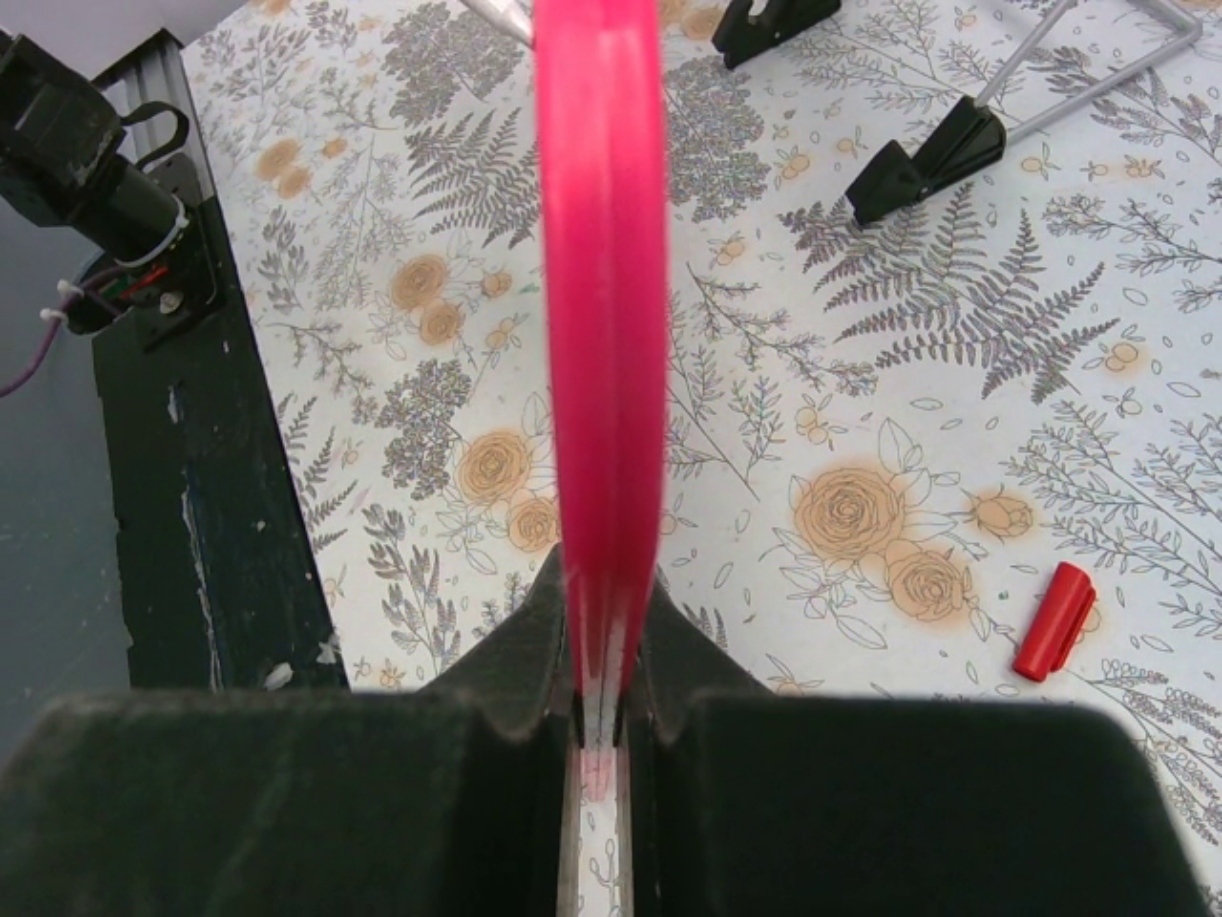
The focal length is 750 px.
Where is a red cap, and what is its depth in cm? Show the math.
Position in the image: (1062, 612)
Endpoints: (1031, 679), (1081, 572)
Size in the image = √((1081 - 1031)² + (679 - 572)²) = 118 px
True size ≈ 4.2 cm
Distance = focal length × true size / size in the image = 750 × 4.2 / 118 = 26.7 cm
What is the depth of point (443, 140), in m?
0.500
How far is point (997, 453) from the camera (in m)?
0.294
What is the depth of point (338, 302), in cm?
46.8
